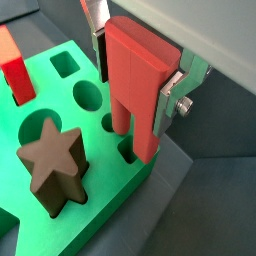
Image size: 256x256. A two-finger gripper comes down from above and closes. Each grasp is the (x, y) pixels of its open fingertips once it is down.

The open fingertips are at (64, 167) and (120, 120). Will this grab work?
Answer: No

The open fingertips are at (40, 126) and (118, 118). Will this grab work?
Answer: No

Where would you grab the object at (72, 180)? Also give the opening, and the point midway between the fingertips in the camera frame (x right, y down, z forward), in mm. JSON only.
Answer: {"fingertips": [[23, 198], [93, 144]], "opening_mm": 74, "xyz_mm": [-63, 31, 156]}

